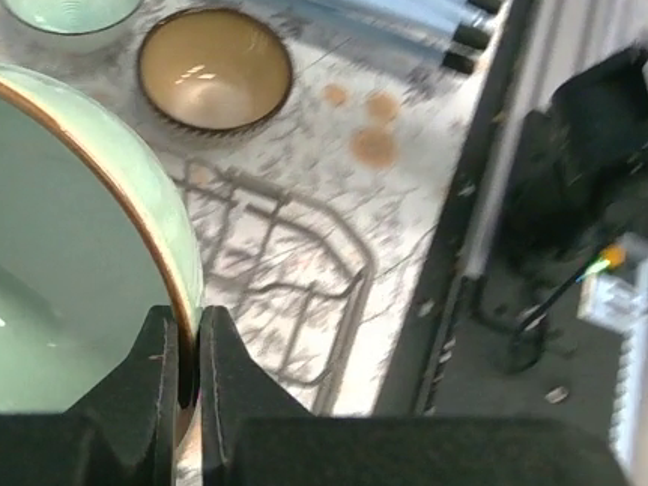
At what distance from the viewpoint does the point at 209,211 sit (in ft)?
1.527

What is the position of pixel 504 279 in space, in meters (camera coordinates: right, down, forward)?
(0.125, 0.025, 0.491)

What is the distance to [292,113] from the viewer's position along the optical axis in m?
0.520

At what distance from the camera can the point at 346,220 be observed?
1.610ft

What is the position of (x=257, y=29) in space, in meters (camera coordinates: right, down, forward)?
(-0.050, -0.158, 0.475)

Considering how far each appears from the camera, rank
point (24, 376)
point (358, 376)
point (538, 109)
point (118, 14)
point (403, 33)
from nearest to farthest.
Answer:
point (24, 376), point (358, 376), point (118, 14), point (403, 33), point (538, 109)

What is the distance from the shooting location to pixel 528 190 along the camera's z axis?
0.496m

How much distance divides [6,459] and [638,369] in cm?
51.9

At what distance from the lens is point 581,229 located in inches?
18.14

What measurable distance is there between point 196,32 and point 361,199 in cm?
17.6

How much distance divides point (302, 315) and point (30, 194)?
0.294 metres

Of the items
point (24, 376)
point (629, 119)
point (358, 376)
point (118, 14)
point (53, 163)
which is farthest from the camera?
point (118, 14)

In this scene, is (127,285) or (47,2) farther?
(47,2)

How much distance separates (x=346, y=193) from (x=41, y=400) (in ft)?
1.136

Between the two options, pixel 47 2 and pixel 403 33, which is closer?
pixel 47 2

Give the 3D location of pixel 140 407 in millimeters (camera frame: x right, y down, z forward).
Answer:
(-24, 22, 83)

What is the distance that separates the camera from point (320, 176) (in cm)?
50.1

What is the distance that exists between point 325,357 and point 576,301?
19.0 centimetres

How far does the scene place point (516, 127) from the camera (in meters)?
0.559

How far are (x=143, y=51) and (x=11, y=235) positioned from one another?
29.3 cm

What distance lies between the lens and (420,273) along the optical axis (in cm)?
48.8

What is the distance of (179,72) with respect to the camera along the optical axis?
1.569 ft
